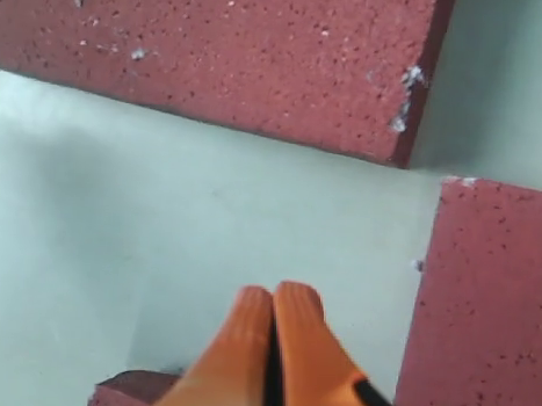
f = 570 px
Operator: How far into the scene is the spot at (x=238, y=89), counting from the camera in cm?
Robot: 23.6
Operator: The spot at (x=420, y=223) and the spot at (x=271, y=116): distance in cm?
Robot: 8.4
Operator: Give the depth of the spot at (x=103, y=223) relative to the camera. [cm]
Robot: 31.3
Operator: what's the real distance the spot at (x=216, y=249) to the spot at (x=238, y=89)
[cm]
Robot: 9.0
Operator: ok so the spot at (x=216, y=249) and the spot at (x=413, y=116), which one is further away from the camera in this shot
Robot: spot at (x=216, y=249)
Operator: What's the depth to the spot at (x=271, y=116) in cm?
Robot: 23.1
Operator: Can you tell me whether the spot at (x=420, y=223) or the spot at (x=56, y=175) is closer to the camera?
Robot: spot at (x=420, y=223)
